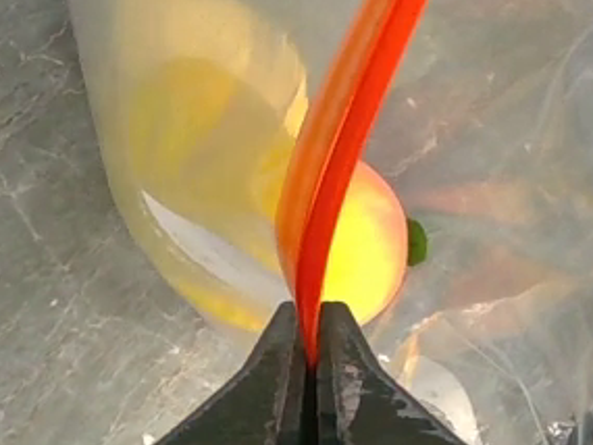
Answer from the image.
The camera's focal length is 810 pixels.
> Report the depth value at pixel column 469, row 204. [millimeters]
About 428 millimeters from the camera.
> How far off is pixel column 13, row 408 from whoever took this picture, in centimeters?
33.4 centimeters from the camera.
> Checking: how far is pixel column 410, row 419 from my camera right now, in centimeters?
About 9.0 centimeters.
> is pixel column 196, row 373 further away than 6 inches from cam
yes
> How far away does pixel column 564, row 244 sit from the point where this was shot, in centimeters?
I'd estimate 45.7 centimeters.
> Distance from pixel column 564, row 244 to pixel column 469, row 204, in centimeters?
Approximately 7.1 centimeters.
